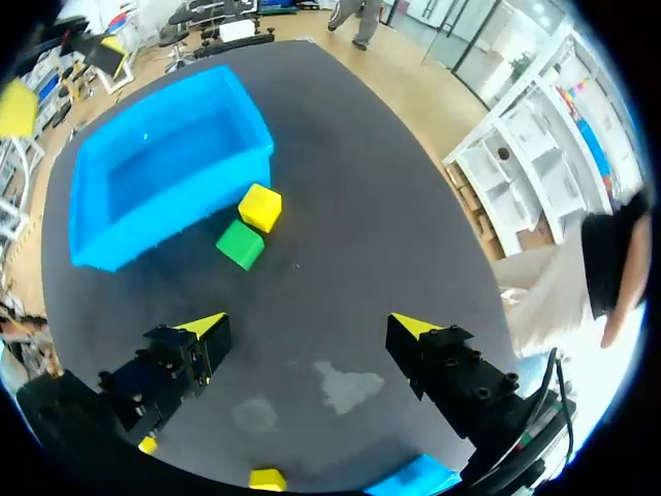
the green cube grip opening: 3.7 centimetres.
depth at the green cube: 17.8 centimetres.
